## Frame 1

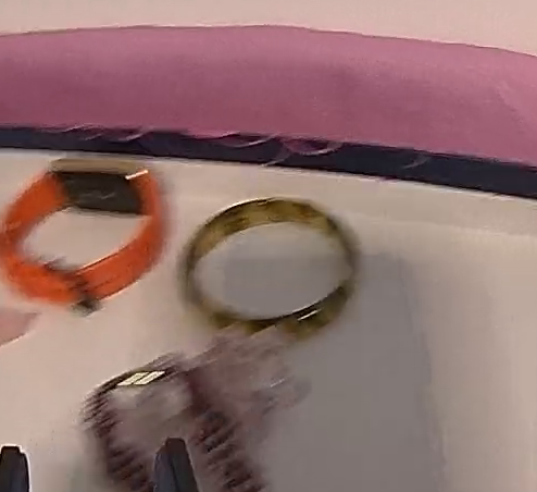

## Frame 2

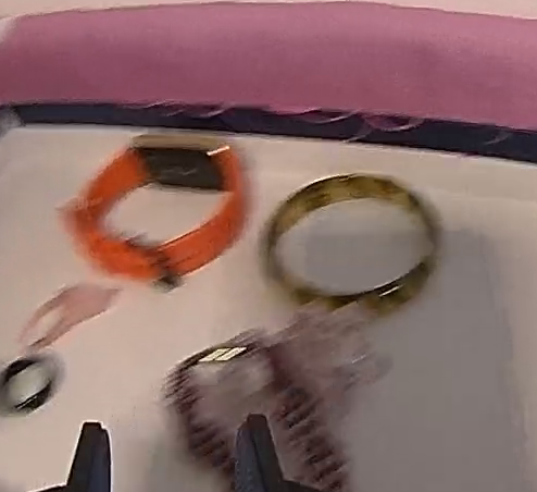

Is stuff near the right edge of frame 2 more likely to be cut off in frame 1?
no
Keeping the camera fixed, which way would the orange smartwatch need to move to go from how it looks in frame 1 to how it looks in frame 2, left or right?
right
